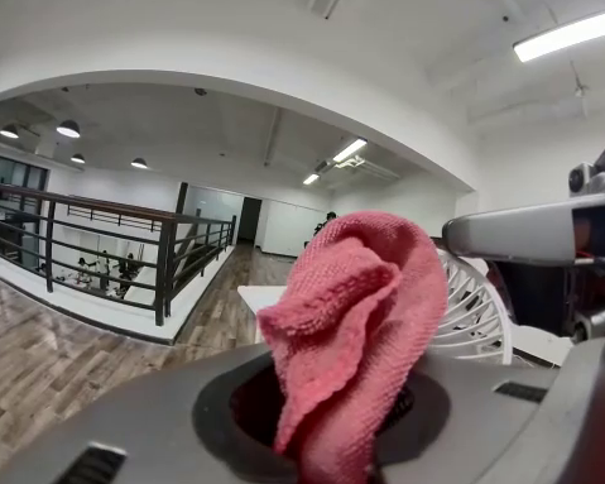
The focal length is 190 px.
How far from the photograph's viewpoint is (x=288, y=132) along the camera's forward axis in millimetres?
4146

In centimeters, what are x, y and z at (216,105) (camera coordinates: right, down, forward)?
(-183.4, -284.8, 331.1)

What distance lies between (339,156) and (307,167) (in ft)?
7.705

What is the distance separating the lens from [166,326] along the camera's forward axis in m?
1.282

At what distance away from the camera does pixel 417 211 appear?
348.4cm

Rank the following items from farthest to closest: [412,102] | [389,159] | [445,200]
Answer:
[389,159]
[445,200]
[412,102]

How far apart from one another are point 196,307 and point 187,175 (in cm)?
481.4

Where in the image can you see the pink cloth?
(358,319)

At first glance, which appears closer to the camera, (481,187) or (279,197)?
(481,187)

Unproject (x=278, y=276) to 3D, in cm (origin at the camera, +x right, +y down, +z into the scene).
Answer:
(-51.8, 73.7, 406.1)

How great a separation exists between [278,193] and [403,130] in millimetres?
4636

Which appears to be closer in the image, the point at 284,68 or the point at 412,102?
the point at 284,68

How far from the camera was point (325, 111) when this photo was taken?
4.807ft

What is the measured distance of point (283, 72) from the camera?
51.23 inches

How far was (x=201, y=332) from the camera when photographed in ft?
4.895

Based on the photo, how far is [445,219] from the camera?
112.69 inches

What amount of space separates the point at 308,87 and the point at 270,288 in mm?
1635

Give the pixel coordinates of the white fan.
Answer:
(476, 305)

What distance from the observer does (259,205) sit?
20.655ft
